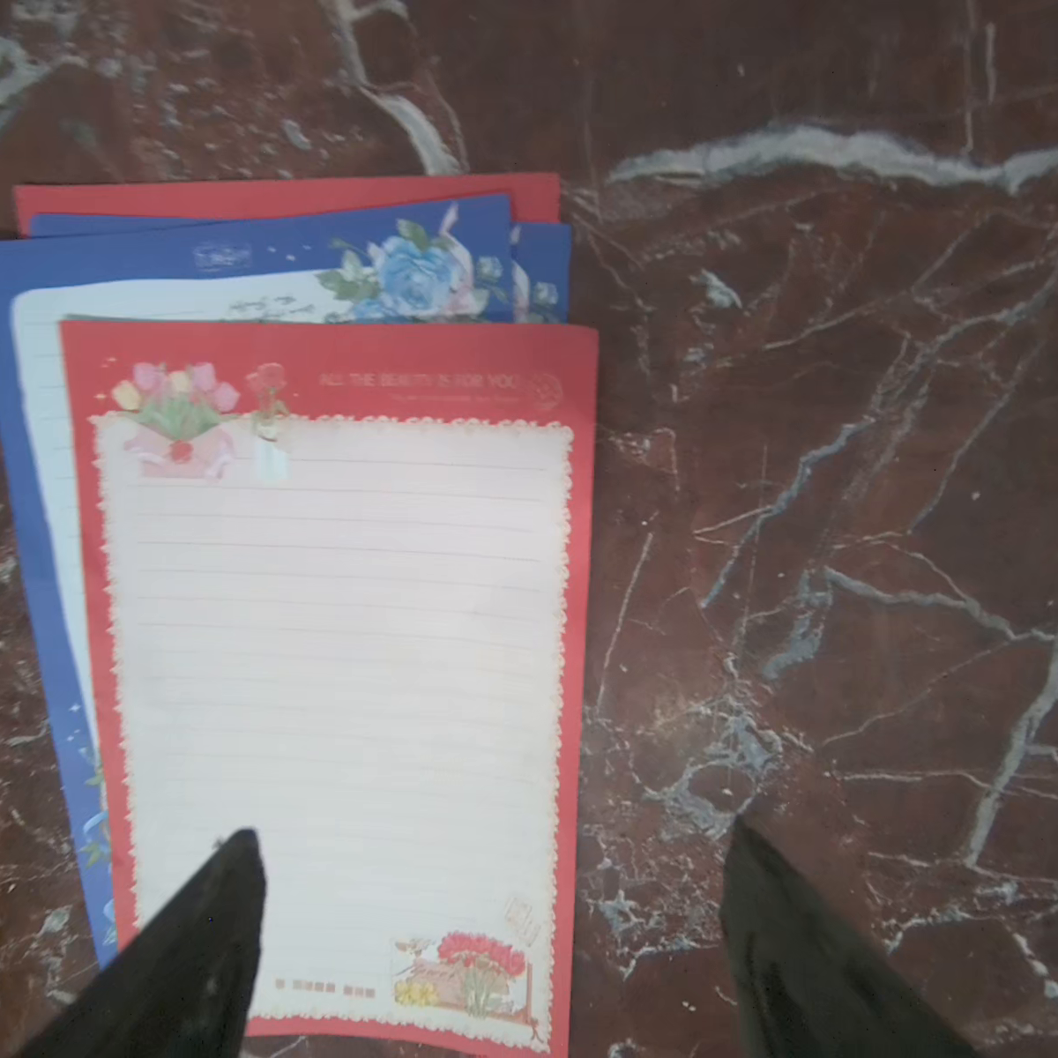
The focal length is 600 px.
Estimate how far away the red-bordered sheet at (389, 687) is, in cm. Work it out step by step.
Actual size ≈ 16.9 cm
Edge pixels: (95, 683), (580, 691)
Apparent size = √((580 - 95)² + (691 - 683)²) = 485 px
Depth = focal length · actual size / apparent size = 600 · 16.9 / 485 = 20.9 cm
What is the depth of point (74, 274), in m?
0.189
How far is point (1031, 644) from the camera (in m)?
0.187
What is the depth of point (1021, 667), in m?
0.189
